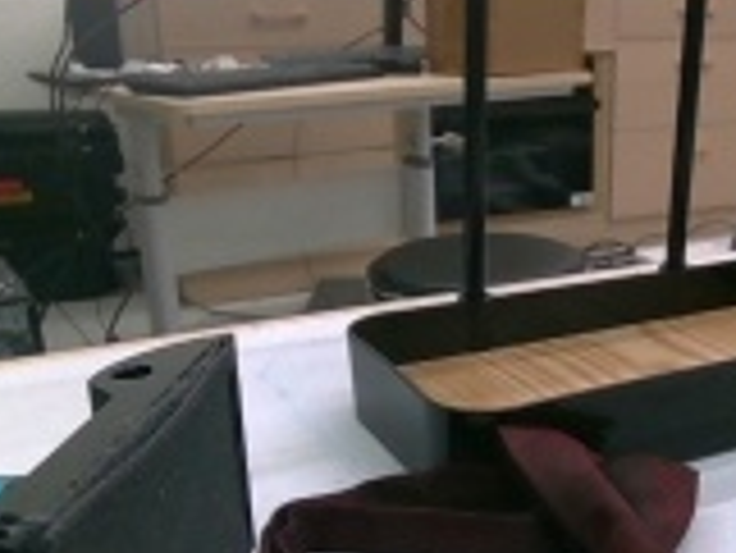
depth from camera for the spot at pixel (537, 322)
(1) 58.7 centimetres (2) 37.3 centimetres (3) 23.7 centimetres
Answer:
2
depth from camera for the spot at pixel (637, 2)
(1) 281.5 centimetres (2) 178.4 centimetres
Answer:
1
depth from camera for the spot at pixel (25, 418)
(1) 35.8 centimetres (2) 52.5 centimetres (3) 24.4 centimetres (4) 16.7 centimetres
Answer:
1
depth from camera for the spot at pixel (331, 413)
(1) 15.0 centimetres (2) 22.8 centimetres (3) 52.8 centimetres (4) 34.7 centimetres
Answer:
4
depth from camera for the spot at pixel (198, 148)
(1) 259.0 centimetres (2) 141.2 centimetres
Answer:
1
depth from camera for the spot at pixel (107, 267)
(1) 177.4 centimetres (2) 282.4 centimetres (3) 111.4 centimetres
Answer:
2
